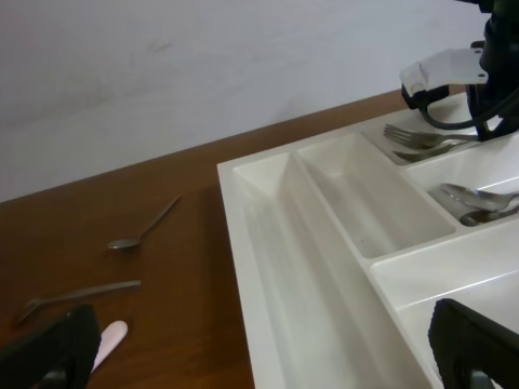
**As seen in the frame, should the fork located at <421, 141> be carried up or down to reach the tray located at <348, 241>?**
down

**Which sideways direction is away from the fork located at <421, 141> for the gripper, left or right?**
left

**If the gripper wants to line up with the tray located at <348, 241>, which way should it move laterally?**
right

